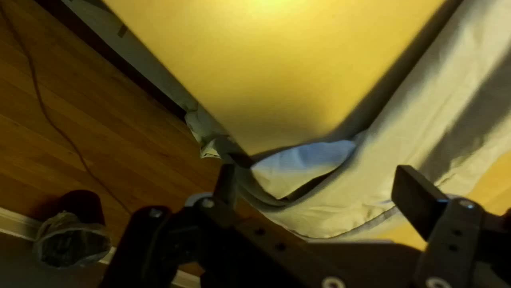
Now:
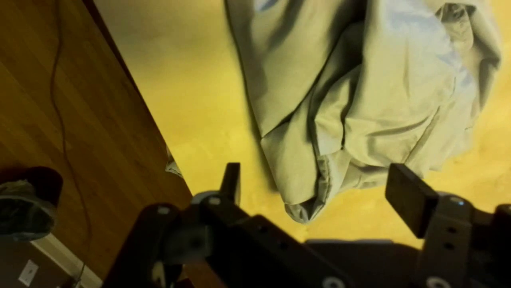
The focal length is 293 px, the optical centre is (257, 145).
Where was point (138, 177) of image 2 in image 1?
[168, 168]
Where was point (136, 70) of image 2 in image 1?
[189, 74]
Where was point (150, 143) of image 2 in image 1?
[167, 131]
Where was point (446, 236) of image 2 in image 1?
on the gripper
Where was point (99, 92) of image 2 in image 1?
[94, 97]
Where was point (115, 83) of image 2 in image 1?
[107, 81]
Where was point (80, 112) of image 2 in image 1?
[84, 125]
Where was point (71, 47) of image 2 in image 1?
[43, 58]
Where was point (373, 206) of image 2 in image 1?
out of view
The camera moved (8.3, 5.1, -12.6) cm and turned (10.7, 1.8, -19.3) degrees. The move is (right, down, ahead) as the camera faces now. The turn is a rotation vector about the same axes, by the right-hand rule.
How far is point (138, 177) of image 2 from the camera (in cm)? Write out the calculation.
Match in image 1: (168, 168)
Lens distortion: small
Corrected for the turn = (168, 168) rotated by (-10.7, -1.8, 19.3) degrees = (144, 190)
Shift in y = 190 - 177 = 13 px
Pixels from centre = 190 - 145 = 45 px
Depth = (focal length * move down - pixels from centre * move ahead) / shift = (293 * 5.1 - 45 * (-12.6)) / 13 = (1494.3 - (-567)) / 13 = 2061.3 / 13 = 158.6 cm
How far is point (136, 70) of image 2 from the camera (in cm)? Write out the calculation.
Match in image 1: (189, 74)
Lens distortion: small
Corrected for the turn = (189, 74) rotated by (-10.7, -1.8, 19.3) degrees = (199, 109)
Shift in x = 199 - 136 = 63 px
Pixels from centre = 199 - 257 = -58 px
Depth = (focal length * move right - pixels from centre * move ahead) / shift = (293 * 8.3 - (-58) * (-12.6)) / 63 = (2431.9 - 730.8) / 63 = 1701.1 / 63 = 27.0 cm
